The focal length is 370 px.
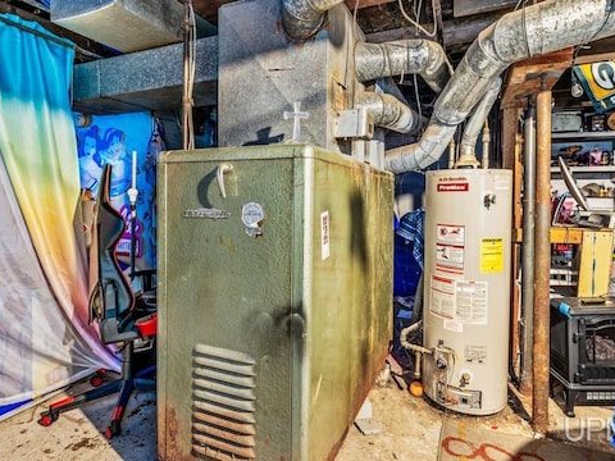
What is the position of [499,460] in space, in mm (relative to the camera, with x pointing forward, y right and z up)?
(1890, 1006, -1205)

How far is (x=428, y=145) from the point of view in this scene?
2.63 metres

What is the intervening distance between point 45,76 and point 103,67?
1.20 feet

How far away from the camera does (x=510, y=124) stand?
2.54 meters

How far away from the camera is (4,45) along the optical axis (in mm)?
2523

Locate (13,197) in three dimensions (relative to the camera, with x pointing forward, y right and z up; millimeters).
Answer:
(2523, -1876, 210)

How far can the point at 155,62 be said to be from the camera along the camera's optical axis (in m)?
2.64

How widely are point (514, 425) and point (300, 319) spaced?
1765 mm

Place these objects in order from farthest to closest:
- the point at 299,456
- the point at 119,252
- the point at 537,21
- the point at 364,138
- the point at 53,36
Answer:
the point at 119,252, the point at 53,36, the point at 364,138, the point at 537,21, the point at 299,456

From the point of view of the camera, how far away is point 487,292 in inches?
86.8

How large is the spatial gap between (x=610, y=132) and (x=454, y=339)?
3.01m

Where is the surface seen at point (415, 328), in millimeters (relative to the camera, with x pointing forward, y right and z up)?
(2688, 800, -719)

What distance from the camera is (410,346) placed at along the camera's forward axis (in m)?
2.49

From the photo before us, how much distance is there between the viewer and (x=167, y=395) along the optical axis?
1.58 metres

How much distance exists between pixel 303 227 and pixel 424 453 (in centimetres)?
153

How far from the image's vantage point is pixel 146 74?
2663 millimetres

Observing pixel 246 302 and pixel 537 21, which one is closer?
pixel 246 302

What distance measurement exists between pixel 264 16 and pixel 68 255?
84.9 inches

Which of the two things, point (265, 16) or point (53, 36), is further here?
point (53, 36)

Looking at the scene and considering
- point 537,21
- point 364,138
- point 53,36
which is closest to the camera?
point 537,21

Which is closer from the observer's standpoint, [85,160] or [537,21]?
[537,21]

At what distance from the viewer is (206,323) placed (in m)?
1.49

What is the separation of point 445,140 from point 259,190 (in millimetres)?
1750
